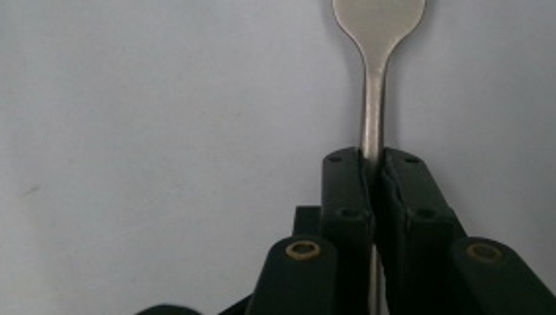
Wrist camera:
Q1. Guess how far the spot at <468, 265> is from the lens. In cm, please.
A1. 6.3

Q2. Guess how far the spot at <102, 302> is from the lens. In cm, please.
A2. 12.5

Q3. Guess how far the spot at <85, 288> is from the lens. In cm, please.
A3. 12.5

